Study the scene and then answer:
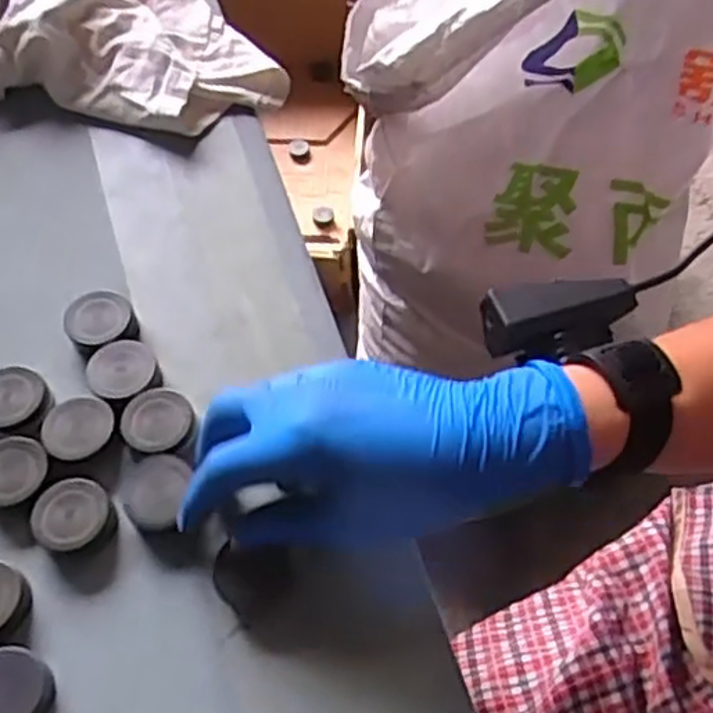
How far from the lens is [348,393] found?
0.35 metres

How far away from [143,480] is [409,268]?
50.0 centimetres

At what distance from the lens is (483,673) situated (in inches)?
16.45

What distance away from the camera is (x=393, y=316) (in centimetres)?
94.1

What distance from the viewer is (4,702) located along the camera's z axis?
0.36m

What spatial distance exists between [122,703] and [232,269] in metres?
0.23

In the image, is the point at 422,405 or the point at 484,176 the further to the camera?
the point at 484,176

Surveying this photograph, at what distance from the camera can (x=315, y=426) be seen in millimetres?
334

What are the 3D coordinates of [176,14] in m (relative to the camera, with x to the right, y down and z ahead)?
(-0.123, -0.238, 0.597)

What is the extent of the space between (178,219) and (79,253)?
0.06 m

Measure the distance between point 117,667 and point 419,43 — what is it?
0.47 m

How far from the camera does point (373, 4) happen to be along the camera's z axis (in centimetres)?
75.5

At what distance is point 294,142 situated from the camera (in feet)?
4.98

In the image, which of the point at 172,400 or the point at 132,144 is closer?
the point at 172,400

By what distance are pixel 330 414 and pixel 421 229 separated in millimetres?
535

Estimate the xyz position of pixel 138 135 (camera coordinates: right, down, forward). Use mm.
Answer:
(-133, -137, 535)

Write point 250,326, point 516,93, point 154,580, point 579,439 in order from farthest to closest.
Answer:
point 516,93, point 250,326, point 154,580, point 579,439

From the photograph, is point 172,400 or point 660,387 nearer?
point 660,387

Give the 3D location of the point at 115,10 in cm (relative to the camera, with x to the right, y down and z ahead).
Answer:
(-15.5, -22.6, 56.4)

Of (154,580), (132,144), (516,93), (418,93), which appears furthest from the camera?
(516,93)

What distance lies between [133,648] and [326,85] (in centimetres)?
135.0

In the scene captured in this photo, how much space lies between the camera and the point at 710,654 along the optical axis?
375 mm

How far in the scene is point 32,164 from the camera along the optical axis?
0.53m
